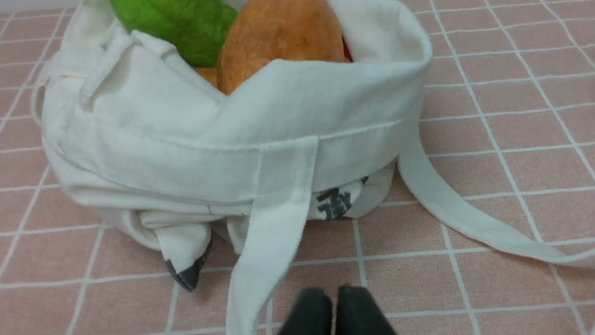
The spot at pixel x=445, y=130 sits 38.6 cm from the camera.
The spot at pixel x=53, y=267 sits 31.2 cm from the camera.
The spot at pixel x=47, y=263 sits 31.4 cm from the camera.
